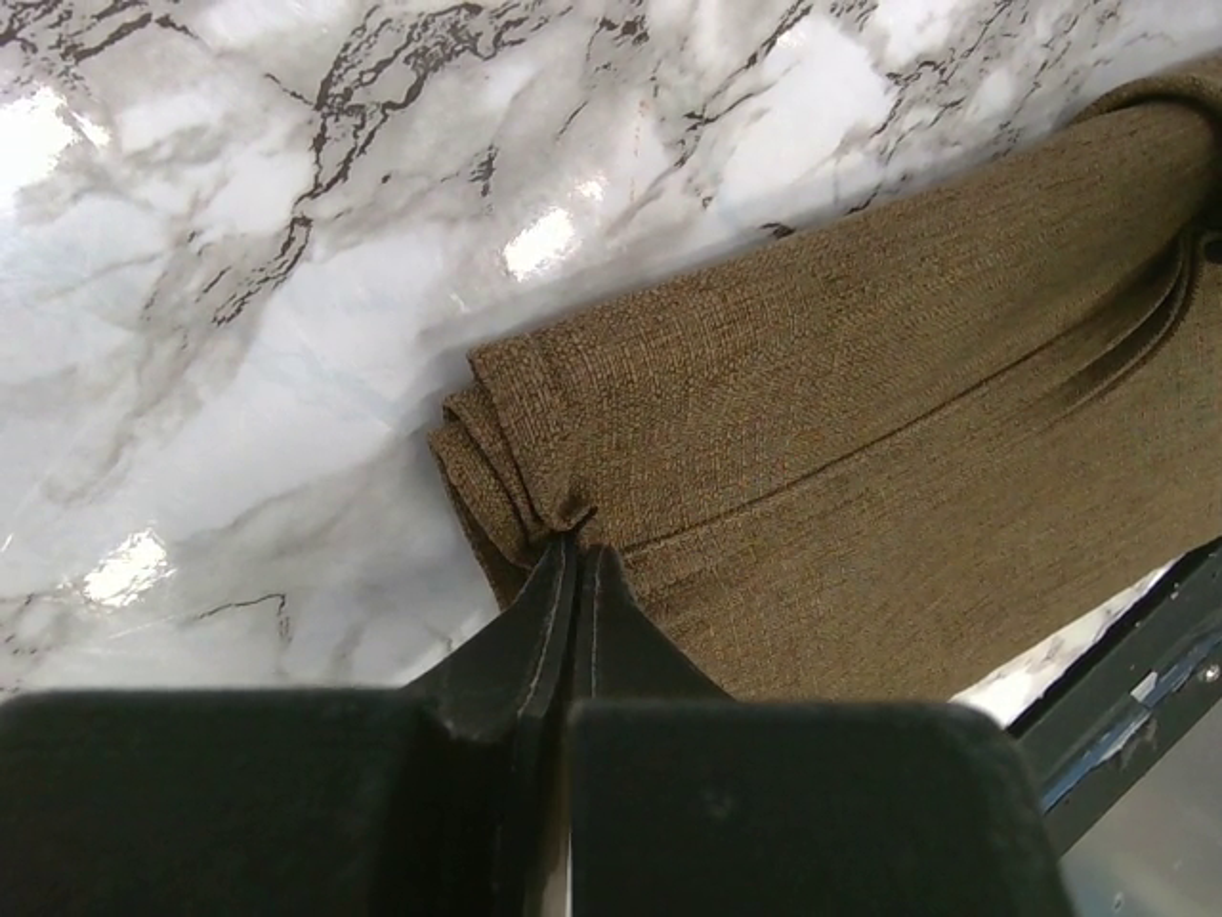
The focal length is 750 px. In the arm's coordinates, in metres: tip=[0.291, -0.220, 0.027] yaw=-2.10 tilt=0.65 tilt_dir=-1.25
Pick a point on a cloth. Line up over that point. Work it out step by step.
Cloth: at (881, 444)
Where the gripper would land: (560, 535)
Error right in the image ≈ 0.083 m
Error up in the image ≈ 0.008 m
Image right, in the arm's axes = (cos(yaw), sin(yaw)) = (cos(-2.10), sin(-2.10)) = (-0.505, -0.863)
Image up, in the arm's axes = (-sin(yaw), cos(yaw)) = (0.863, -0.505)
Move = error right × image right + error up × image up = 0.083 × (-0.505, -0.863) + 0.008 × (0.863, -0.505) = (-0.035, -0.076) m
Goal = tip + move = (0.291, -0.220) + (-0.035, -0.076) = (0.256, -0.296) m
Distance to move = √((-0.035)² + (-0.076)²) = 0.084 m
Lined up before the move (within 0.02 m)? 0.084 ≥ 0.02, so no
